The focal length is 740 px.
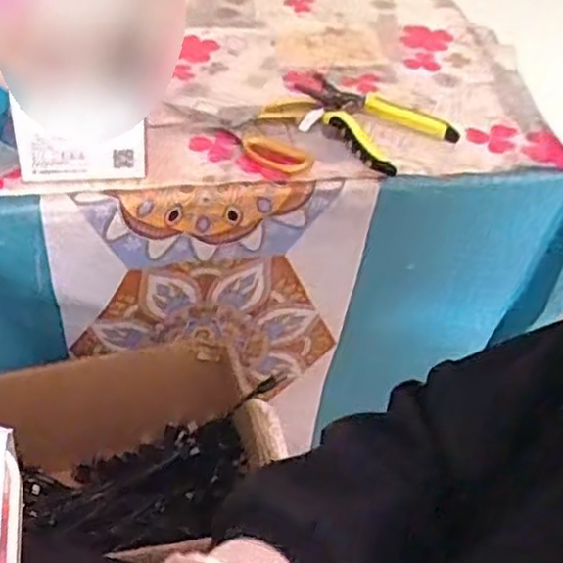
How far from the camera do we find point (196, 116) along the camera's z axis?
0.813 m

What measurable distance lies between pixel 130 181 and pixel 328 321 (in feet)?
0.931

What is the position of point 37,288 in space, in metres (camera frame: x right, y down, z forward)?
(-0.255, 0.005, 0.760)

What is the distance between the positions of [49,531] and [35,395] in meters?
0.202

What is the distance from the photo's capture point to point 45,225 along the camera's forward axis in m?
0.701

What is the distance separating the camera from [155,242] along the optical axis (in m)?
0.741

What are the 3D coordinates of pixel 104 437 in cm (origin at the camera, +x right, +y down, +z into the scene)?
(-22.4, 19.6, 91.0)

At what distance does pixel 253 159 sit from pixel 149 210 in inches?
4.59

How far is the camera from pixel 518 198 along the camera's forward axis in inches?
31.72

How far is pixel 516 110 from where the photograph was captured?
86.5cm

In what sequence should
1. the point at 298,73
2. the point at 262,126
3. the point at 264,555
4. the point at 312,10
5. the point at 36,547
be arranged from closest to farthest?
the point at 264,555 → the point at 36,547 → the point at 262,126 → the point at 298,73 → the point at 312,10

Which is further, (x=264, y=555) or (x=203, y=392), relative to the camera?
(x=203, y=392)

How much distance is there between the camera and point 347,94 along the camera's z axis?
0.838 metres

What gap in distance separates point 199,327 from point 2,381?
24.4 centimetres

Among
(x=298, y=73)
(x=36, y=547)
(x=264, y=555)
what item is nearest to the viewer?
(x=264, y=555)

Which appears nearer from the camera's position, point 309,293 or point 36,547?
point 36,547

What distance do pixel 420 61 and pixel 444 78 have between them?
46 mm

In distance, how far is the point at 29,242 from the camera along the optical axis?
710 mm

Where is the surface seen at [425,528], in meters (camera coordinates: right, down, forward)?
(0.060, 0.106, 0.325)

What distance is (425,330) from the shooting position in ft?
2.918

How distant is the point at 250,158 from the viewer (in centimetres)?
76.1

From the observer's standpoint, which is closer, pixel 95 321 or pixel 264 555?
pixel 264 555

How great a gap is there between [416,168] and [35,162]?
0.359 metres
